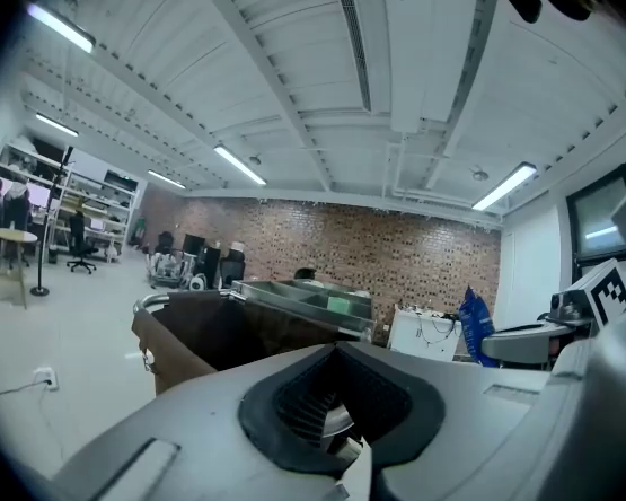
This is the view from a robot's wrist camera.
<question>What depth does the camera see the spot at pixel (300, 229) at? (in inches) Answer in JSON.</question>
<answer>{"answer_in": 127.9}</answer>
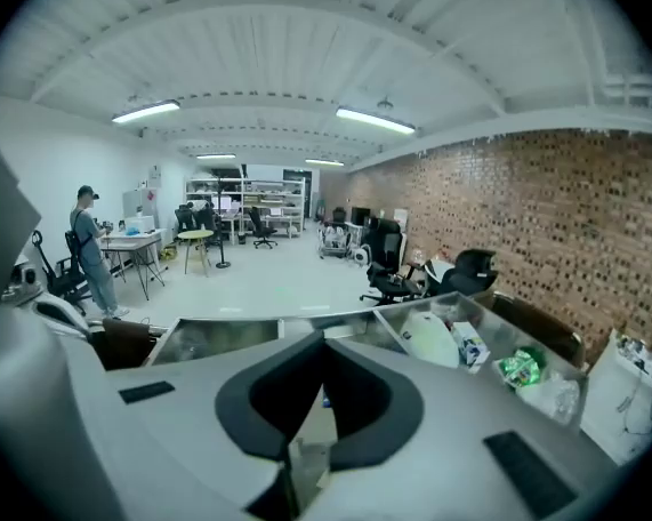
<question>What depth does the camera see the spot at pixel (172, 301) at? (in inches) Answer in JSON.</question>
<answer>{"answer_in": 69.0}</answer>
